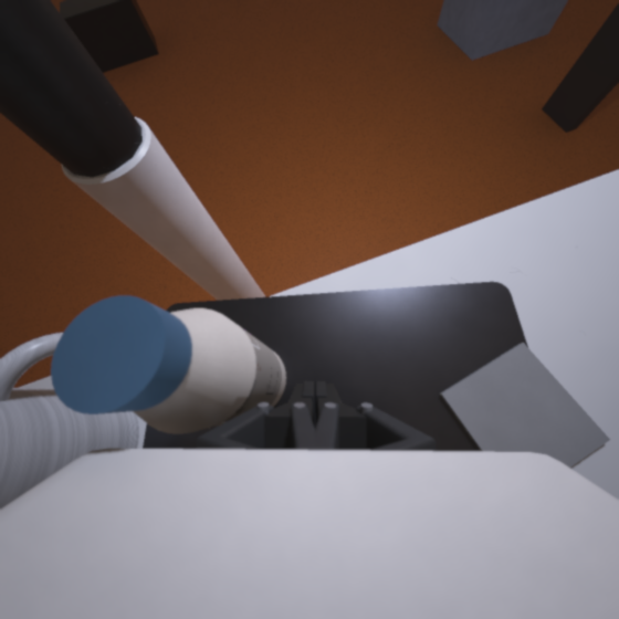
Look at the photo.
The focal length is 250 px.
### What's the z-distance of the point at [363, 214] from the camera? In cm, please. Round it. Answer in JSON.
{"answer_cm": 117}

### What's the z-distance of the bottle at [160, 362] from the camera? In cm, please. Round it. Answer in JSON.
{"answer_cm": 6}

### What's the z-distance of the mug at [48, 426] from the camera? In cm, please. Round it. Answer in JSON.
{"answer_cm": 12}

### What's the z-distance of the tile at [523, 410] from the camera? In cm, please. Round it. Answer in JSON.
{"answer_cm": 15}

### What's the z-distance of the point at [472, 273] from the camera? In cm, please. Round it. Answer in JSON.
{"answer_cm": 19}

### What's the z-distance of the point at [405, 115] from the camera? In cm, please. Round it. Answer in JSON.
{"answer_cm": 135}

